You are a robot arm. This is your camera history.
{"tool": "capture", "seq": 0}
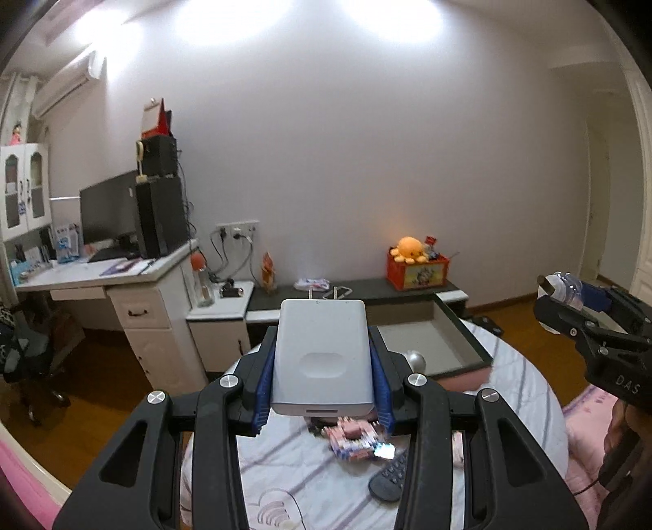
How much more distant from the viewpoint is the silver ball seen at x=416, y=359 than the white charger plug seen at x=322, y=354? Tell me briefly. 23 centimetres.
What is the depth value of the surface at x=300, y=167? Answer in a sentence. I'd estimate 127 centimetres.
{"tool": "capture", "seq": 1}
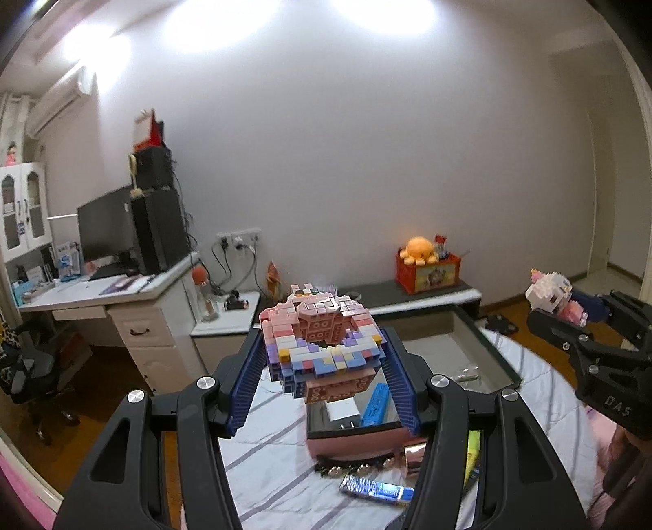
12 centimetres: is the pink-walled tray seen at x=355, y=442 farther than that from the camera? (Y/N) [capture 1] Y
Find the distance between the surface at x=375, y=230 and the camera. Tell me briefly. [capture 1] Roughly 136 centimetres from the viewpoint.
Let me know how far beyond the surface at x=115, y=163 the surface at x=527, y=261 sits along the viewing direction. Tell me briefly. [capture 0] 55 centimetres.
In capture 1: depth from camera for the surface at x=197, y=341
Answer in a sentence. That's 105 centimetres.
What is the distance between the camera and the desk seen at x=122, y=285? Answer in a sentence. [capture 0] I'd say 82 centimetres.
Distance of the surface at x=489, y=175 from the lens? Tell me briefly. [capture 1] Depth: 130 centimetres.
